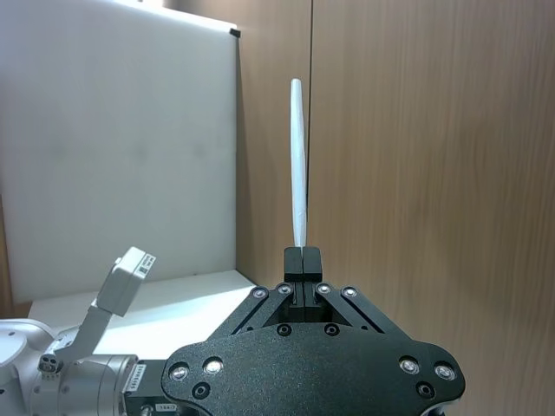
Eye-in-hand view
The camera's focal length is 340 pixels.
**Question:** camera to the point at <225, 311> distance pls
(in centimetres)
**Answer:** 75.5

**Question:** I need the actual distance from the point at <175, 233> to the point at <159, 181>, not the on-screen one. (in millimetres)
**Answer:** 145

